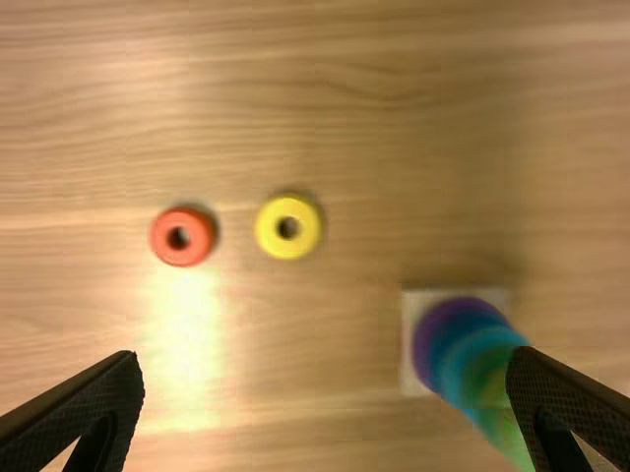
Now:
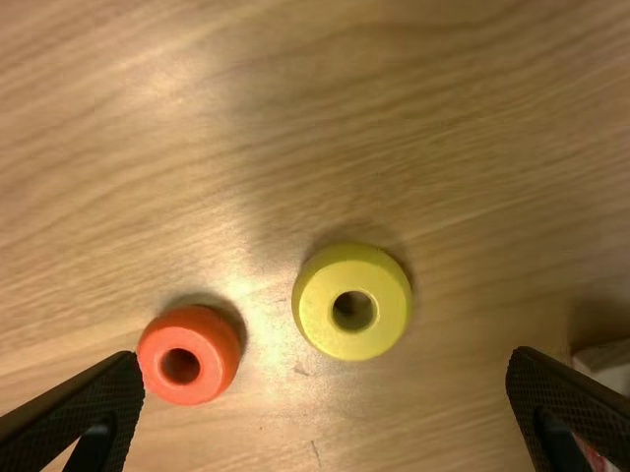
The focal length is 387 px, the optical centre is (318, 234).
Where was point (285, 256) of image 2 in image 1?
[252, 194]
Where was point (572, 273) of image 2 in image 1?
[411, 242]
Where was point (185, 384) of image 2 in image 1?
[178, 250]
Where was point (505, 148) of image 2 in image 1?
[388, 164]
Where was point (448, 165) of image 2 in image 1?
[357, 165]
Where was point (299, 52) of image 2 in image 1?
[293, 84]
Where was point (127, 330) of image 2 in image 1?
[142, 217]
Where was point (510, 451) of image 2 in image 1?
[359, 347]
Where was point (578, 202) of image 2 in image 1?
[420, 203]
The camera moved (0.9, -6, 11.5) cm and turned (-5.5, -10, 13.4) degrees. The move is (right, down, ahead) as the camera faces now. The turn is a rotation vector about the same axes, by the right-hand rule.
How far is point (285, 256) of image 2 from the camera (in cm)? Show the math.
In image 1: (252, 194)
Lens distortion: small
Without the rotation = (252, 194) rotated by (5.5, 10, -13.4) degrees = (307, 166)
Shift in y = 166 - 256 = -90 px
Pixels from centre = 166 - 234 = -68 px
Depth = (focal length · move down - pixels from centre · move ahead) / shift = (387 · (-6) - (-68) · 11.5) / (-90) = (-2322 - (-782)) / (-90) = -1540 / (-90) = 17.1 cm
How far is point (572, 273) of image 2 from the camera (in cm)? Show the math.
In image 1: (411, 242)
Lens distortion: small
Without the rotation = (411, 242) rotated by (5.5, 10, -13.4) degrees = (481, 173)
Shift in y = 173 - 273 = -100 px
Pixels from centre = 173 - 234 = -61 px
Depth = (focal length · move down - pixels from centre · move ahead) / shift = (387 · (-6) - (-61) · 11.5) / (-100) = (-2322 - (-701.5)) / (-100) = -1620.5 / (-100) = 16.2 cm
